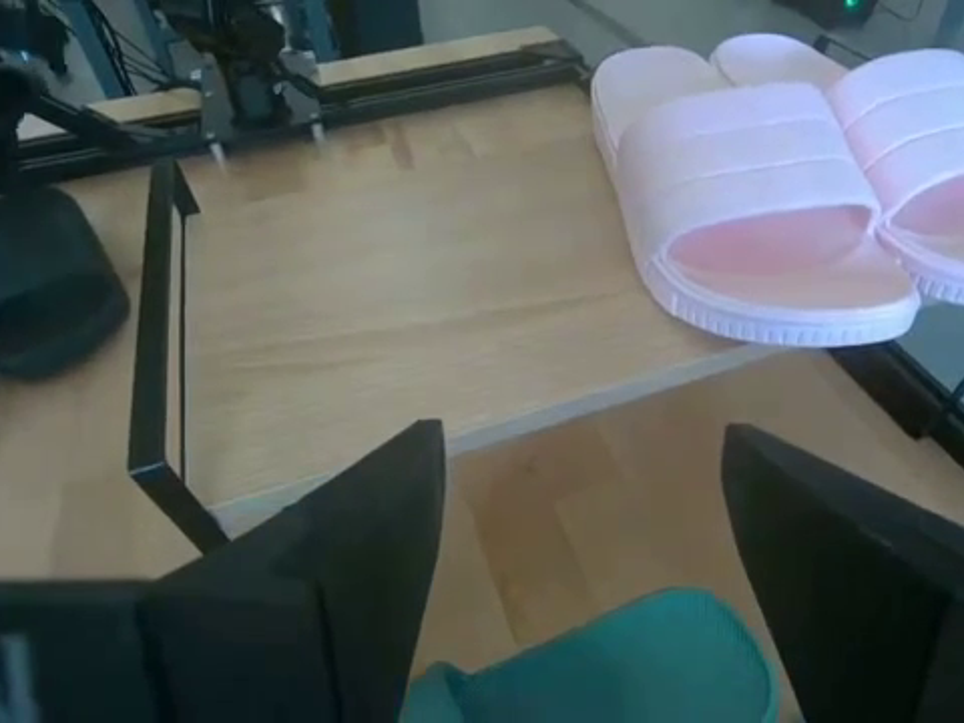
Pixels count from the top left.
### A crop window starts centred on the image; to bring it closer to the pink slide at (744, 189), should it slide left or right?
Right.

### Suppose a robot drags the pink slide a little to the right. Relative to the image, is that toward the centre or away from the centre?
Away from the centre.

